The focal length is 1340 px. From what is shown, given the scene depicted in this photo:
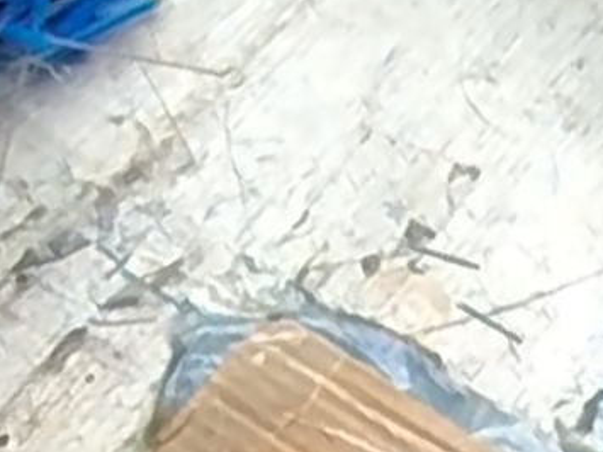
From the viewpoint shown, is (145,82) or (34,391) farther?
(145,82)

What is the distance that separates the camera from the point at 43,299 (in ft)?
1.49

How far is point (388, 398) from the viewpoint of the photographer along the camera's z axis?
421 millimetres

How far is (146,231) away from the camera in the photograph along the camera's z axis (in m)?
0.47

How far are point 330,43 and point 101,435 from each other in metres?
0.19

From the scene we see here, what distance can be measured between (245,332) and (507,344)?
0.09 metres

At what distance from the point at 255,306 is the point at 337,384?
0.04 m

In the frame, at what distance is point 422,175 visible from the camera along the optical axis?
482 millimetres

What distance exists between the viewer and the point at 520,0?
537 millimetres

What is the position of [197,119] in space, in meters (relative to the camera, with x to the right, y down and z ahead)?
(-0.039, -0.040, 0.499)

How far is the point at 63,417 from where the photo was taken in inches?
16.73

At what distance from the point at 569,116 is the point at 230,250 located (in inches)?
5.55

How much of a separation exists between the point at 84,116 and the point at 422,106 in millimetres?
127

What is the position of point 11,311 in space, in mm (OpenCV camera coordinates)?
(-97, 29, 451)

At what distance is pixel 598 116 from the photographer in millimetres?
500

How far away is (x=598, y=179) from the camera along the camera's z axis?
48.2 centimetres

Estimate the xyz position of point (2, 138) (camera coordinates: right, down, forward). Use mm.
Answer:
(-109, -32, 490)

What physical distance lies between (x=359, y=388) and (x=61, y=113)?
0.16 m

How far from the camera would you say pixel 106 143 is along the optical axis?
491 millimetres
